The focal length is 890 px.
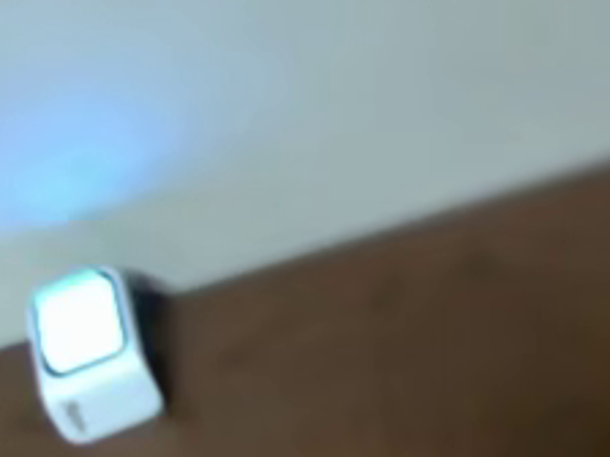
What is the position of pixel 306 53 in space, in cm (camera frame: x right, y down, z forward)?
(0.1, -14.5, 72.1)

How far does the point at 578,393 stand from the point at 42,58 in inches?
19.24

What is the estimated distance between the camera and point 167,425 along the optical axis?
2.494 feet

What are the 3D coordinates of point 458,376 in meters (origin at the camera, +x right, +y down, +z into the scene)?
(0.123, 0.118, 0.710)

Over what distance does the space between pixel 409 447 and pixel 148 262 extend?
0.306 m

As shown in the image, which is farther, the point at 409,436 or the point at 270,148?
the point at 270,148

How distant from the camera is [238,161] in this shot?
0.779 m

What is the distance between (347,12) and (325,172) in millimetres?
156

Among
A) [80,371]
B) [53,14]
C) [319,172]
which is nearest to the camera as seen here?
[53,14]

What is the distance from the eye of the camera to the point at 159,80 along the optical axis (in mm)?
720

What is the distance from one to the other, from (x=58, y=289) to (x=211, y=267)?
14.2 cm

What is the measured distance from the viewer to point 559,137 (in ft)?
2.658

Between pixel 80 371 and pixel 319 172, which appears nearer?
pixel 80 371

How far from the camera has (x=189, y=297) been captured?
871mm

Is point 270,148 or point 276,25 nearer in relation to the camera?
point 276,25

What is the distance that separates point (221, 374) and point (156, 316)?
117mm

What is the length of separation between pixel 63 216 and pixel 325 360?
26.4 centimetres

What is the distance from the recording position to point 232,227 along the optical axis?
32.32 inches

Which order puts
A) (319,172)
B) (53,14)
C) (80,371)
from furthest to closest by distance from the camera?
(319,172), (80,371), (53,14)

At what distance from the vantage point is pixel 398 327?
0.768m

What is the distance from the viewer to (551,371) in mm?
690

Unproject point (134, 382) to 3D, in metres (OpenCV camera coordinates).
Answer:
(-0.140, 0.126, 0.739)

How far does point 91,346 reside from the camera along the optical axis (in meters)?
0.744
